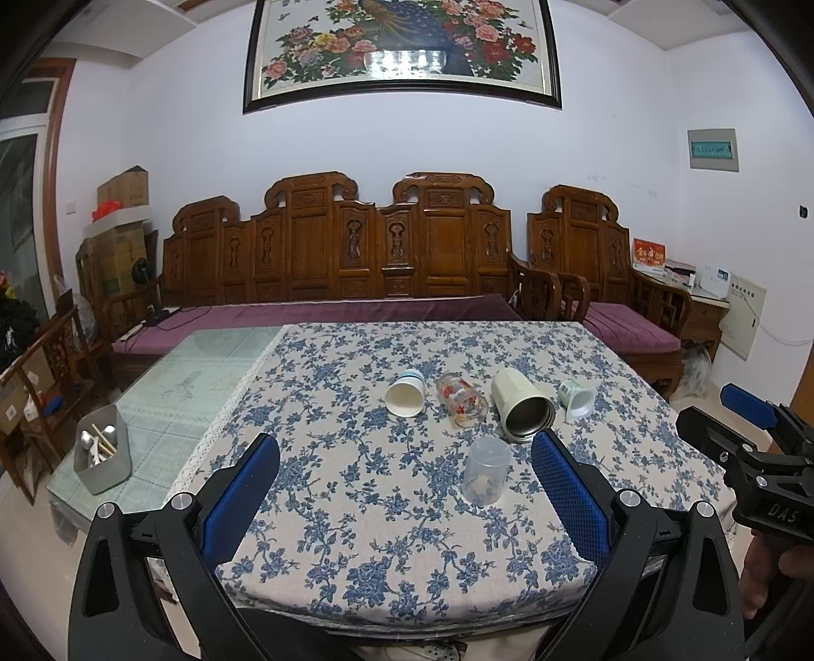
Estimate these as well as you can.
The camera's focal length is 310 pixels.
Width of the white paper cup at pixel [406, 393] please. [centimeters] Just the number.
8.7
What distance separates the small white-green cup at pixel [578, 398] from the camera in centimeters? Just the number.
52.2
which is nearer, the carved wooden bench at pixel [356, 254] or the table at pixel [356, 534]
table
How long would a straight line from the table at pixel [356, 534] to the small white-green cup at pixel [578, 398] be in centimeters? Just the number.
44.9
